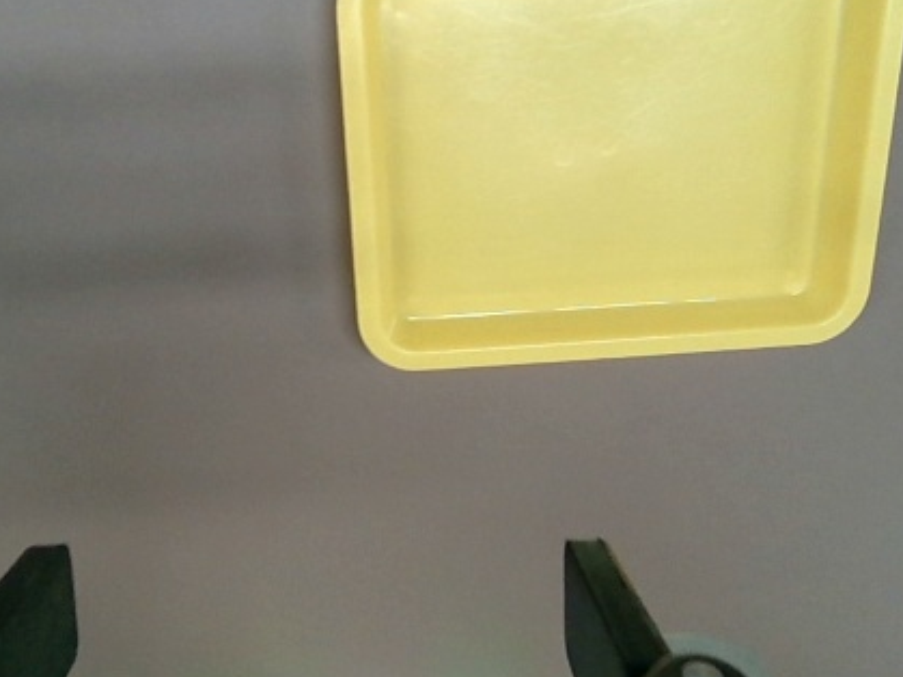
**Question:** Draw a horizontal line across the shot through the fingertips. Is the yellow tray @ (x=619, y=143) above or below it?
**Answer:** In the shot, the yellow tray @ (x=619, y=143) is above the fingertips.

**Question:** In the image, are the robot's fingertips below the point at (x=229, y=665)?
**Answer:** No.

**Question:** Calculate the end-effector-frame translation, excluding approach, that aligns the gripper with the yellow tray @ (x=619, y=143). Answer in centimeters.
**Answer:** Getting the TCP in line with the yellow tray takes 17.0 cm to the right and 8.7 cm up.

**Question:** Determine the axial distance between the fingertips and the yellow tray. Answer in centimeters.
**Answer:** The axial distance from the jaws to the yellow tray is 37.7 cm.

